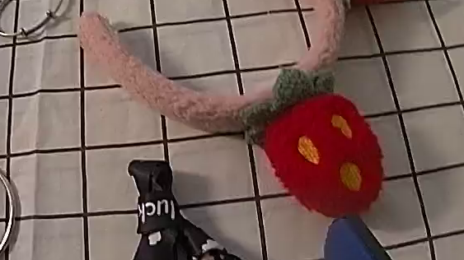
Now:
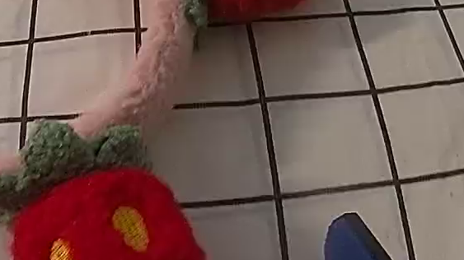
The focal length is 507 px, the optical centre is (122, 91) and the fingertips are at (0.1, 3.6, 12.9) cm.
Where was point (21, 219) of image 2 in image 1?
[270, 129]
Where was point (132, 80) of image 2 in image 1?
[323, 43]
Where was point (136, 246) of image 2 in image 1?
[347, 135]
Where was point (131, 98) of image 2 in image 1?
[325, 53]
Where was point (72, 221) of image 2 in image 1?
[311, 124]
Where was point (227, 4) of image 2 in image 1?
out of view
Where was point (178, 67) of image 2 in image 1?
[342, 35]
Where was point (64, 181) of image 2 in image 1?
[299, 103]
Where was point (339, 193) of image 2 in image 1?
[432, 109]
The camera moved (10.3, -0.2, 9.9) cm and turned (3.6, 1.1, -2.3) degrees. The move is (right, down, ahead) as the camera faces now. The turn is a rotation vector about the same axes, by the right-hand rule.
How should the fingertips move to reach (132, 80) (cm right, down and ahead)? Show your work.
Same point in image 1: (323, 43)
Lens distortion: too large to triangulate
Estimated depth ~ 16.8 cm
Right of the camera = (x - centre x) * depth / focal length = (132 - 122) * 16.8 / 507 = 0.3 cm
Down from the camera = (y - centre y) * depth / focal length = (80 - 91) * 16.8 / 507 = -0.4 cm
From the fingertips = (right, down, depth) - fingertips = (0.3, -0.4, 16.8) - (0.1, 3.6, 12.9) = (0.2, -4.0, 3.9) cm
Between the fingers? no
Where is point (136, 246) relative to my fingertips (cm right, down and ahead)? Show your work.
Same point in image 1: (347, 135)
Lens distortion: too large to triangulate
Estimated depth ~ 13.7 cm
Right of the camera = (x - centre x) * depth / focal length = (136 - 122) * 13.7 / 507 = 0.4 cm
Down from the camera = (y - centre y) * depth / focal length = (246 - 91) * 13.7 / 507 = 4.2 cm
From the fingertips = (right, down, depth) - fingertips = (0.4, 4.2, 13.7) - (0.1, 3.6, 12.9) = (0.3, 0.6, 0.8) cm
Between the fingers? maybe
